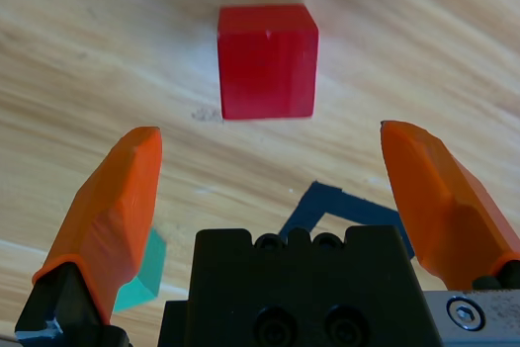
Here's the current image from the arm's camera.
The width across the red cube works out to 4 cm.
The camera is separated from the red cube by 16 cm.
